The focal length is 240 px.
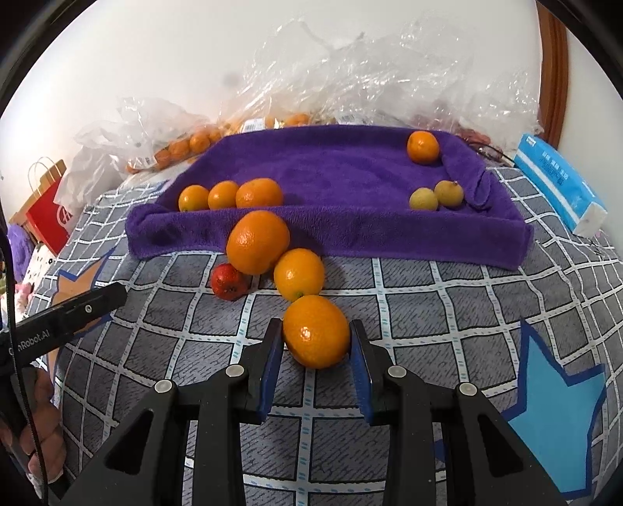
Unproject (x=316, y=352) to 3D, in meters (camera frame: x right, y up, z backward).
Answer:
(0.000, -0.038, -0.100)

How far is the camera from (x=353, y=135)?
28.3 centimetres

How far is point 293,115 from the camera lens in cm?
34.0

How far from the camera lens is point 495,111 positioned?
269 millimetres

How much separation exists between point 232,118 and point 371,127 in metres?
0.25

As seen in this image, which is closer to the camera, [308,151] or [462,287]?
[462,287]

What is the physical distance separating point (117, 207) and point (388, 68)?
45.7cm

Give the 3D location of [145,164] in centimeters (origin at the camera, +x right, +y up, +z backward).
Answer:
(-31.4, 18.5, -33.2)

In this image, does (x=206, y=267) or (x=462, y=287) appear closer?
(x=462, y=287)

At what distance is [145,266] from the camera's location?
0.18m

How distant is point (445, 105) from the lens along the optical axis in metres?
0.24

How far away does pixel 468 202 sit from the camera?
0.616 feet

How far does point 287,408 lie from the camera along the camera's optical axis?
4.02 inches

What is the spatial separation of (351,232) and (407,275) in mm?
48

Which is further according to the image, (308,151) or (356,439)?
(308,151)

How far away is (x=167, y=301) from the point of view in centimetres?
15.3

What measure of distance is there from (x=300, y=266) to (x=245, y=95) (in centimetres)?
36.9

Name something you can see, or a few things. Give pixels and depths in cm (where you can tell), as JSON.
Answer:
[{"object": "small red fruit", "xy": [228, 281], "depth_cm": 14.4}, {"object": "orange", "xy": [315, 331], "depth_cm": 10.1}, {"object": "purple towel", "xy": [331, 171], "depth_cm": 25.2}, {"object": "blue tissue pack", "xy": [560, 183]}, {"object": "red paper bag", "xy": [50, 210]}]
